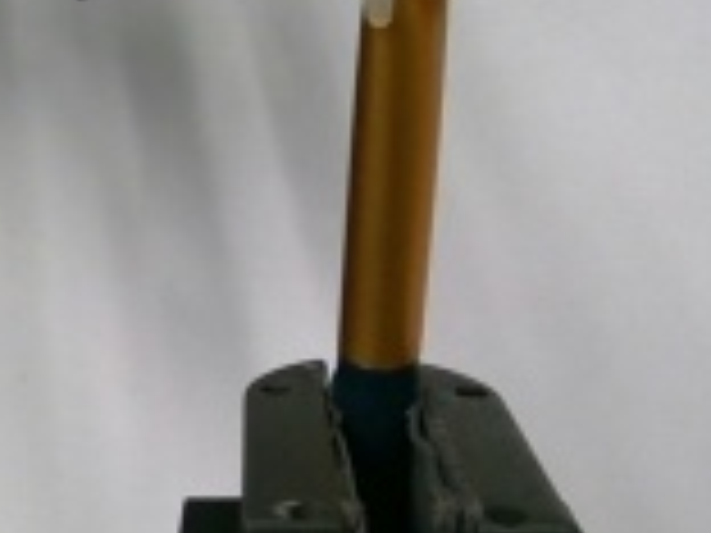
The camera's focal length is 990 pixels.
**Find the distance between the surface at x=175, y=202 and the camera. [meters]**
0.293 m

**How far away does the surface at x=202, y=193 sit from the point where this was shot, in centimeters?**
29.5 cm

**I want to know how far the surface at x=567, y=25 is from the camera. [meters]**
0.326 m

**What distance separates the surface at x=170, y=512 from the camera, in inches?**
9.2 in

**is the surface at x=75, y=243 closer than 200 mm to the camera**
no

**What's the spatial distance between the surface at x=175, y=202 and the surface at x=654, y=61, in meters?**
0.149 m

